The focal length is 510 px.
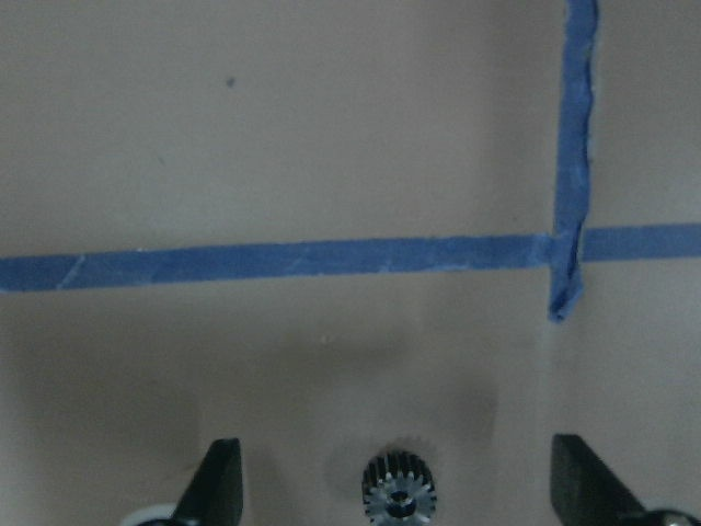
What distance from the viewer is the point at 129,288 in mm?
143

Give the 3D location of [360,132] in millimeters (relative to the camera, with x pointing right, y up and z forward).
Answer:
(2, 35, 134)

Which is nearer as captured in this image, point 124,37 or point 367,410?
point 124,37

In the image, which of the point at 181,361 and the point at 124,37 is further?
the point at 181,361

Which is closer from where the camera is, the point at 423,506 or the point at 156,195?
the point at 156,195

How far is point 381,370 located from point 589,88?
9.6 centimetres

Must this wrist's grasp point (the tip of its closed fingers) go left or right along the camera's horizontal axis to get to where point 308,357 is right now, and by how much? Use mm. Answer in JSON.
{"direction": "left", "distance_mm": 26}

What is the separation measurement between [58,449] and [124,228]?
73mm

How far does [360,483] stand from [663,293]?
10.6 cm

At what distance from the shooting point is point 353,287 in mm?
144

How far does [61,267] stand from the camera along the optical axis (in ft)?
0.463

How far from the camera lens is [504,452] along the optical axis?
157 millimetres

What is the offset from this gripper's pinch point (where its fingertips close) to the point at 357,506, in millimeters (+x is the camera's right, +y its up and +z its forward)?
(-11, -19, 0)

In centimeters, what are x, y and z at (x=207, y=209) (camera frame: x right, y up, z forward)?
(-4.0, 1.5, 13.8)

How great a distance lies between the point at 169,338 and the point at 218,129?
0.199 ft

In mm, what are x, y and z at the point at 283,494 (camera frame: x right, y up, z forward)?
(-22, -72, 159)

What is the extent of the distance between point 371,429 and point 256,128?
9.3cm

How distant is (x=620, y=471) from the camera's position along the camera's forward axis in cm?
15.9

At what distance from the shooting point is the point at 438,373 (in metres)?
0.150

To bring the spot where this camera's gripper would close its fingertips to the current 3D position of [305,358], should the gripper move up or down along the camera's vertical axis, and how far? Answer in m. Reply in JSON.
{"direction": "up", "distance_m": 0.030}

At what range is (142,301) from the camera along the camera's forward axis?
0.471 feet

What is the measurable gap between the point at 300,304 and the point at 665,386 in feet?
0.369

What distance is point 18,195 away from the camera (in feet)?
0.447

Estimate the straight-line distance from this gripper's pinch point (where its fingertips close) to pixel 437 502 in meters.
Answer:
0.023

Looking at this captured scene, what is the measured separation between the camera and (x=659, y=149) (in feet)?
0.449
